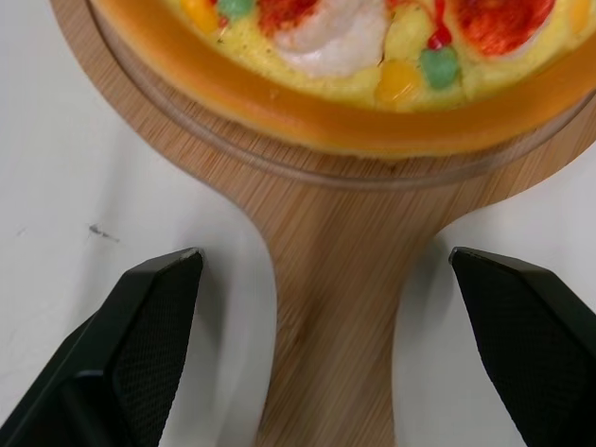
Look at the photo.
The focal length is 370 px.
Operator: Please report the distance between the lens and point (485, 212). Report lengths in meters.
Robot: The camera is 0.11 meters from point (485, 212).
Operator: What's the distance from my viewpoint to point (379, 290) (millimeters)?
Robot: Roughly 99 millimeters.
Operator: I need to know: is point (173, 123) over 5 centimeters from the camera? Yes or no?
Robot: Yes.
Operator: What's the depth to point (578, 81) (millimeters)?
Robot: It's about 92 millimeters away.
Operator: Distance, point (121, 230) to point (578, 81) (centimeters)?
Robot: It comes to 13 centimeters.
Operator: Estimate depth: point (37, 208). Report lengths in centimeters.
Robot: Estimated at 10 centimeters.
